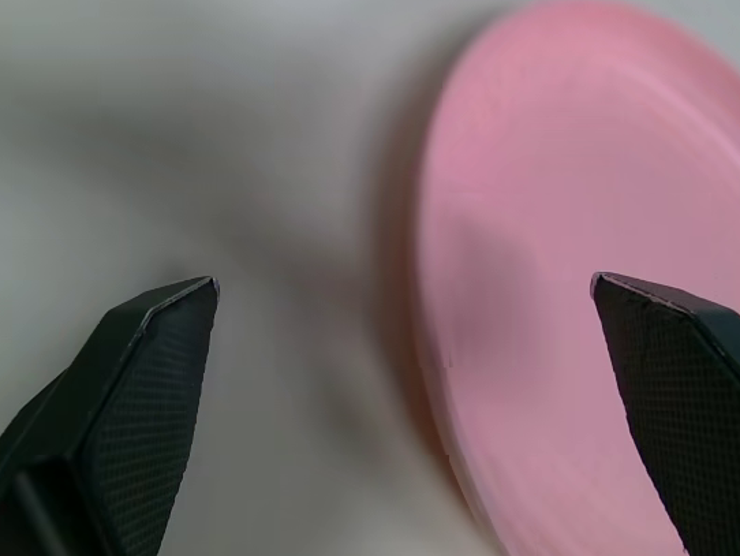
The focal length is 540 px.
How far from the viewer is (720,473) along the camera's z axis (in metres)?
0.069

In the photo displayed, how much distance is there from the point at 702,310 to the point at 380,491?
7.4 cm

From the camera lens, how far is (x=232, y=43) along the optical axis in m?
0.130

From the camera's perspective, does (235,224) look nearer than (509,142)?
Yes

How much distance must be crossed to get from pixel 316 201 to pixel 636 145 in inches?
5.16

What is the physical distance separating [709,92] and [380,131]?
15.3 centimetres

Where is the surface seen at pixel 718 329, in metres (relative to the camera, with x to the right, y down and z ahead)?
(0.046, 0.007, 0.072)

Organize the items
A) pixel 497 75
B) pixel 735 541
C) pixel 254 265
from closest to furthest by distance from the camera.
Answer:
pixel 735 541, pixel 254 265, pixel 497 75

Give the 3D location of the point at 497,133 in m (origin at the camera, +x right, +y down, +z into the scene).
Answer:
(0.036, -0.041, 0.153)

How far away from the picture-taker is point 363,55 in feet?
0.476

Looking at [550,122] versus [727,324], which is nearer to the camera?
[727,324]

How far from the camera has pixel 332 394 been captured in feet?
0.390

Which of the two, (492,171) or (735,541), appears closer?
(735,541)

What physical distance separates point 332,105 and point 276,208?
3.3 centimetres

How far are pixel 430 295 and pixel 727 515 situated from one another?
0.069 meters

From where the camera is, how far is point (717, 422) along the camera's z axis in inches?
2.73

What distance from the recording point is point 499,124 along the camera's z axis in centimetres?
15.4

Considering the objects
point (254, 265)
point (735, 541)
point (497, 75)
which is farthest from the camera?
point (497, 75)

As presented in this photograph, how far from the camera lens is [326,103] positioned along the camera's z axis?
0.449 ft

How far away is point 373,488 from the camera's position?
0.118 metres

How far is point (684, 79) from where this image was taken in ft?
0.682

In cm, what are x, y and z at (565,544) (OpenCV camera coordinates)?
(4.4, 6.0, 12.4)

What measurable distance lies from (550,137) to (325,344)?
0.332 feet
